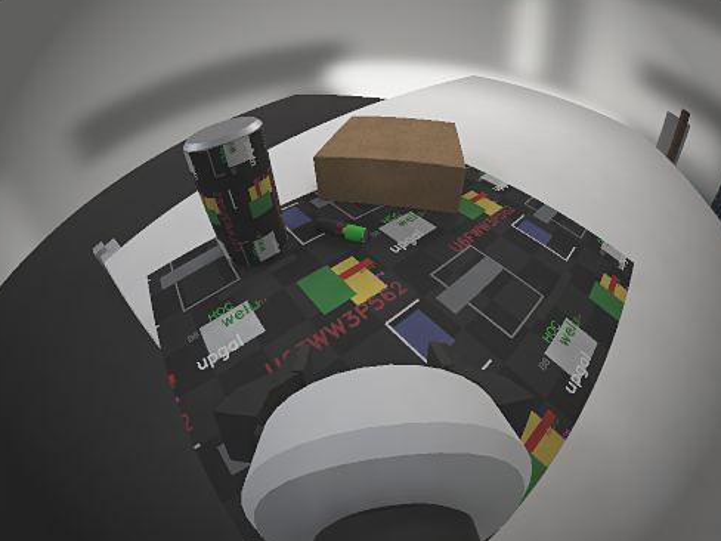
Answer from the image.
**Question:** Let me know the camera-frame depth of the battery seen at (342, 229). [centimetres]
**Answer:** It's about 26.2 centimeters away.

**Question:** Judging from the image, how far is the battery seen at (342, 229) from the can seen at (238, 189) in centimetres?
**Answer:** roughly 10.3 centimeters

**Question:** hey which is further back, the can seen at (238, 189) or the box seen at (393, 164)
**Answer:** Probably the box.

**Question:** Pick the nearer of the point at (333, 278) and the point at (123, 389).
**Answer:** The point at (333, 278) is in front.

